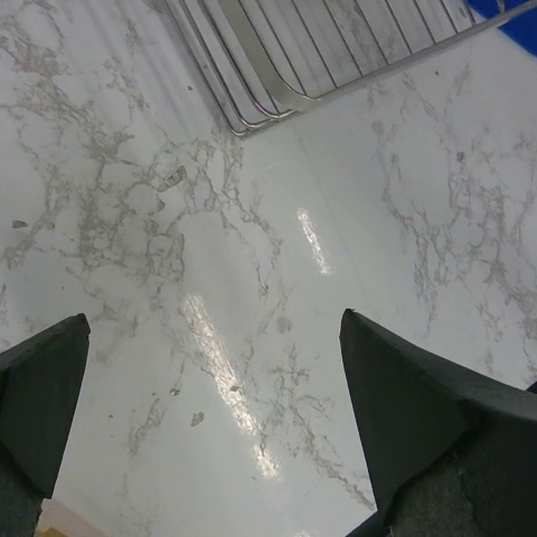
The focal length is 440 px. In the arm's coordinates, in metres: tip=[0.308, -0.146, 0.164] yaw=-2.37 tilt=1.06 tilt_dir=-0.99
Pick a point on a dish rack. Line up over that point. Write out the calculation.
Dish rack: at (264, 64)
Where the gripper would land: (142, 330)
Offset right in the picture ≈ 0.045 m
Offset up in the picture ≈ 0.136 m
Picture right, in the arm's axes = (cos(yaw), sin(yaw)) = (cos(-2.37), sin(-2.37)) = (-0.717, -0.697)
Picture up, in the arm's axes = (-sin(yaw), cos(yaw)) = (0.697, -0.717)
Move = offset right · picture right + offset up · picture up = 0.045 · (-0.717, -0.697) + 0.136 · (0.697, -0.717) = (0.063, -0.129) m
New position = tip + move = (0.308, -0.146) + (0.063, -0.129) = (0.371, -0.275) m
Length of the move = √(0.063² + (-0.129)²) = 0.144 m
Lined up before the move (within 0.02 m)? 0.144 ≥ 0.02, so no
